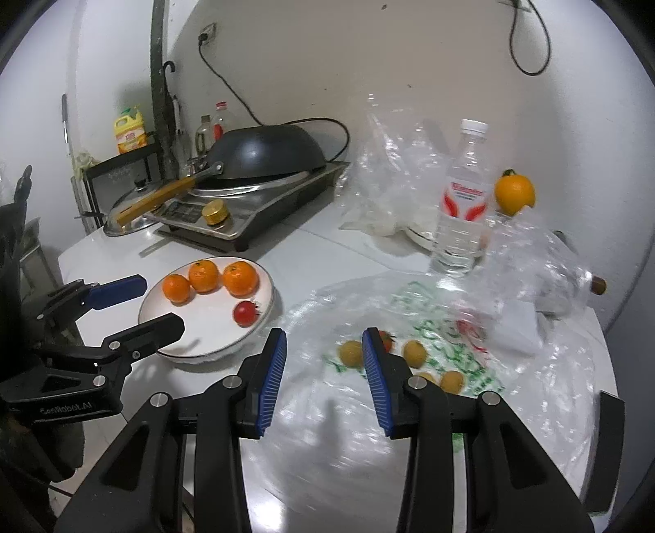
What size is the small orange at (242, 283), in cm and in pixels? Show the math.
Actual size ≈ 4.4 cm
Edges: (230, 264), (250, 294)
Size in pixels = √((250 - 230)² + (294 - 264)²) = 36 px
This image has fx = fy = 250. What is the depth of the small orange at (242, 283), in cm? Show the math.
Depth = focal length × actual size / size in pixels = 250 × 4.4 / 36 = 30.6 cm
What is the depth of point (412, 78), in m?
0.44
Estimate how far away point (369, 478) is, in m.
0.14
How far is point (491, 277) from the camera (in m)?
0.22
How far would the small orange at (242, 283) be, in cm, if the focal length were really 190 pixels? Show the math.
Depth = focal length × actual size / size in pixels = 190 × 4.4 / 36 = 23.2 cm
